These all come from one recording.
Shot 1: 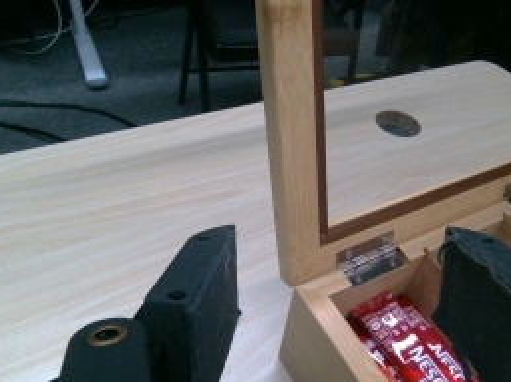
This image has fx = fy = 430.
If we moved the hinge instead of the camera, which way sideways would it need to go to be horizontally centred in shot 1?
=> left
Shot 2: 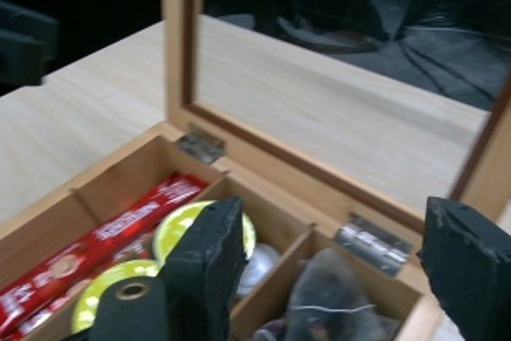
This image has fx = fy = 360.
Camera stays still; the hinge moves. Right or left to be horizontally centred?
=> left
